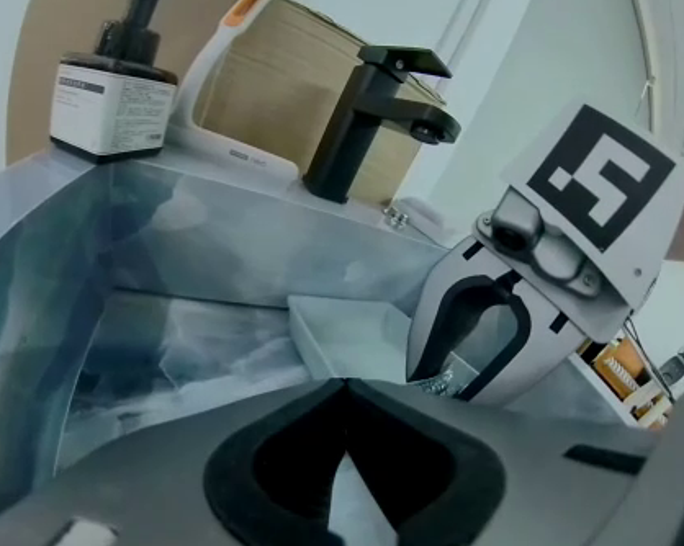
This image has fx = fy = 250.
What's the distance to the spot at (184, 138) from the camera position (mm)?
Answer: Approximately 187 mm.
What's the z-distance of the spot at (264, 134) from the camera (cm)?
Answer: Approximately 28.3 cm.
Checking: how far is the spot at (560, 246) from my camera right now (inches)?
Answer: Approximately 4.0 in.
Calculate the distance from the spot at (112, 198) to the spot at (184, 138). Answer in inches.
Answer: Approximately 3.4 in.
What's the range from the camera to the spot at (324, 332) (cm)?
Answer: Approximately 27.8 cm.
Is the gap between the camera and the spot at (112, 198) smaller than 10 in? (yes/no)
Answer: Yes.
